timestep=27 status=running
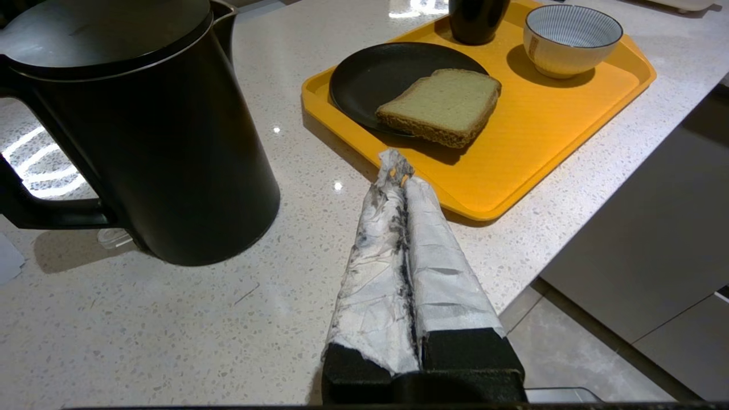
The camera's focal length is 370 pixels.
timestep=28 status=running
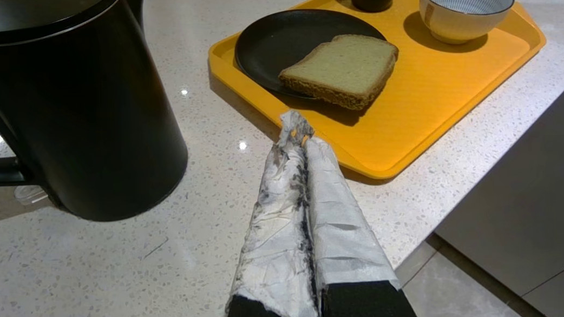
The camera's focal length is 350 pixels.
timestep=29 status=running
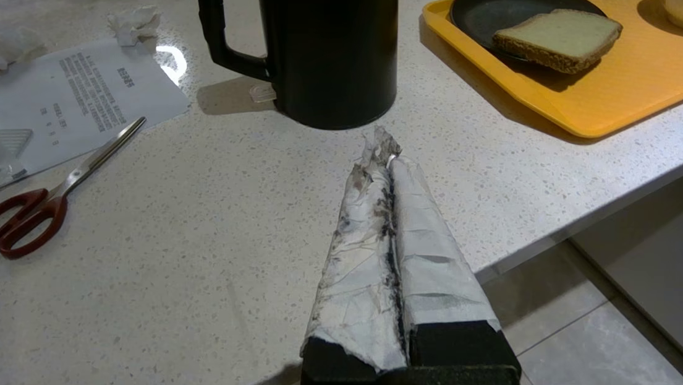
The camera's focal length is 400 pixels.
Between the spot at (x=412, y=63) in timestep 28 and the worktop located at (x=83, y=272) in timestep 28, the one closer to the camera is the worktop located at (x=83, y=272) in timestep 28.
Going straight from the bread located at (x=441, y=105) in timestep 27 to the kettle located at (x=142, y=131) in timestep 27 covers 11 inches.
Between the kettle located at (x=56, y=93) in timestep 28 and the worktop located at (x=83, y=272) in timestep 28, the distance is 6 inches.
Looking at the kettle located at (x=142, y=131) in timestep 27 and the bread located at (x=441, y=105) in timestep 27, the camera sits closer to the kettle.
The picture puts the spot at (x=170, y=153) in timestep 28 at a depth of 13 inches.
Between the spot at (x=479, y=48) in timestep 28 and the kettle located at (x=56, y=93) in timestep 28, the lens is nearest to the kettle located at (x=56, y=93) in timestep 28.
